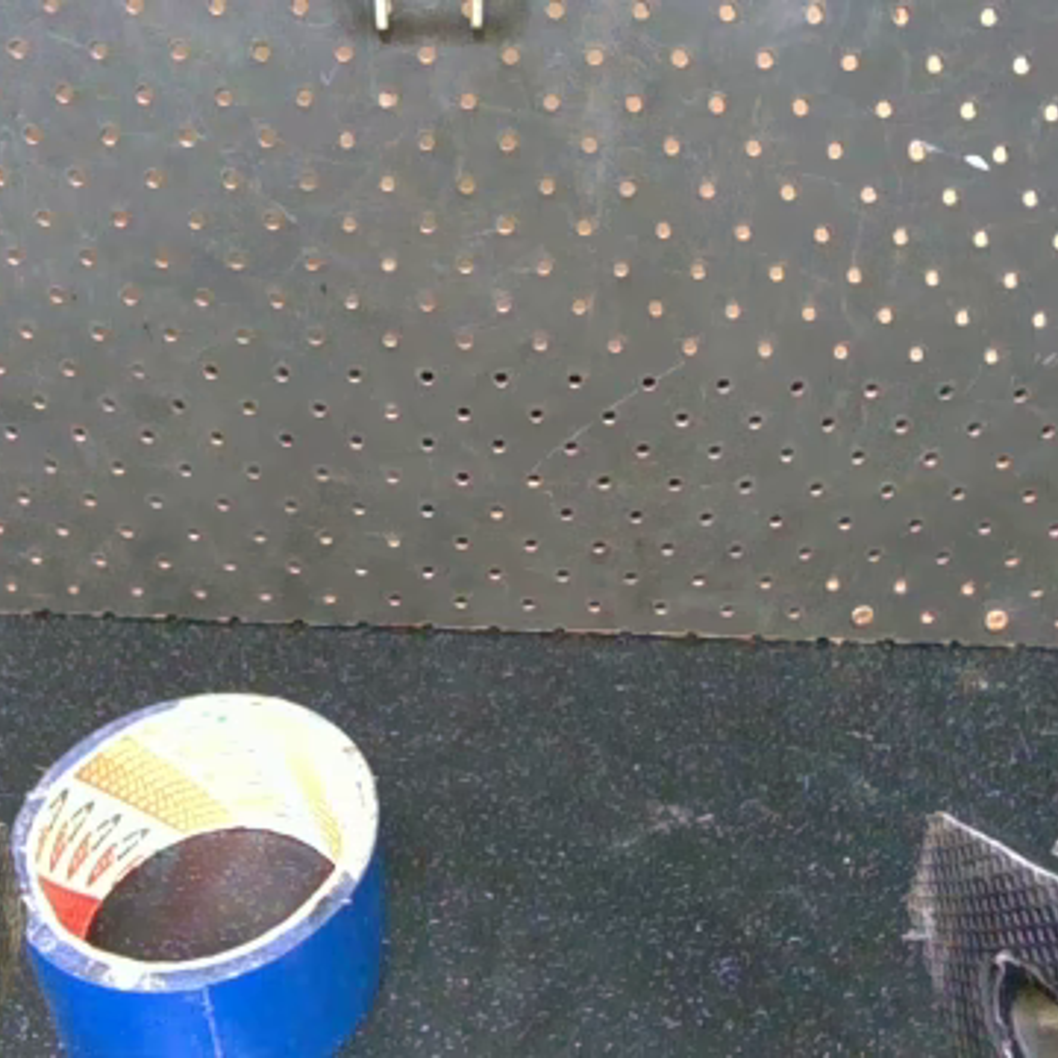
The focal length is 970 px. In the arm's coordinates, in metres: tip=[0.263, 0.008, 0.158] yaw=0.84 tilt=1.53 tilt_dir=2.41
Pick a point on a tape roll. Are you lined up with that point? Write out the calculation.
Tape roll: at (207, 877)
Spot straight below the gripper: below the image
Offset right in the image ≈ -0.076 m
Offset up in the image ≈ 0.120 m
Image right, in the arm's axes = (cos(yaw), sin(yaw)) = (cos(0.84), sin(0.84)) = (0.667, 0.745)
Image up, in the arm's axes = (-sin(yaw), cos(yaw)) = (-0.745, 0.667)
Move = offset right * image right + offset up * image up = -0.076 * (0.667, 0.745) + 0.120 * (-0.745, 0.667) = (-0.140, 0.023) m
New position = tip + move = (0.263, 0.008) + (-0.140, 0.023) = (0.123, 0.031) m
Length of the move = sqrt((-0.140)^2 + 0.023^2) = 0.142 m
Lined up (within 0.02 m)? 0.142 >= 0.02, so no
